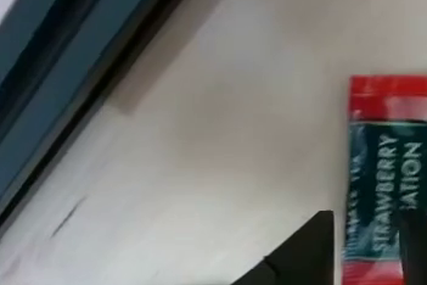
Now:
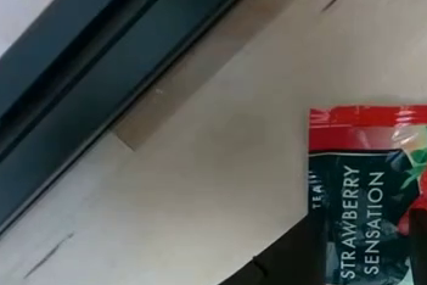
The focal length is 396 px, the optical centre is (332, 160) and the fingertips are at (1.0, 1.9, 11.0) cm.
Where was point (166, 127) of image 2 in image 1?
[153, 93]
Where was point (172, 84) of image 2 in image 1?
[154, 51]
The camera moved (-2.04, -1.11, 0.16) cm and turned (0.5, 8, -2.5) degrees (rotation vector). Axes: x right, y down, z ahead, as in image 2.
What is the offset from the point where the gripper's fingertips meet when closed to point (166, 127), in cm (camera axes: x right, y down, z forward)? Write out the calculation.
Match in image 1: (153, 93)
Lens distortion: small
Corrected for the turn = (153, 93) rotated by (-0.5, -8, 2.5) degrees = (85, 82)
Parallax in x = 85 - 166 = -81 px
Pixels from centre = 85 - 332 = -247 px
Depth = (focal length · move right - pixels from centre · move ahead) / parallax = (396 · (-2.04) - (-247) · 0.16) / (-81) = (-807.84 - (-39.52)) / (-81) = -768.32 / (-81) = 9.5 cm
Right of the camera = (x - centre x) · depth / focal length = (166 - 332) · 9.5 / 396 = -4.0 cm
Down from the camera = (y - centre y) · depth / focal length = (127 - 160) · 9.5 / 396 = -0.8 cm
Offset = (right, down, depth) - fingertips = (-4.0, -0.8, 9.5) - (1.0, 1.9, 11.0) = (-5.0, -2.7, -1.5) cm
Between the fingers? no
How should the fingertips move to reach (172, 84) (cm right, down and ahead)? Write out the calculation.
Match in image 1: (154, 51)
Lens distortion: small
Corrected for the turn = (154, 51) rotated by (-0.5, -8, 2.5) degrees = (89, 37)
Parallax in x = 89 - 172 = -83 px
Pixels from centre = 89 - 332 = -243 px
Depth = (focal length · move right - pixels from centre · move ahead) / parallax = (396 · (-2.04) - (-243) · 0.16) / (-83) = (-807.84 - (-38.88)) / (-83) = -768.96 / (-83) = 9.3 cm
Right of the camera = (x - centre x) · depth / focal length = (172 - 332) · 9.3 / 396 = -3.8 cm
Down from the camera = (y - centre y) · depth / focal length = (84 - 160) · 9.3 / 396 = -1.8 cm
Offset = (right, down, depth) - fingertips = (-3.8, -1.8, 9.3) - (1.0, 1.9, 11.0) = (-4.8, -3.7, -1.7) cm
Between the fingers? no
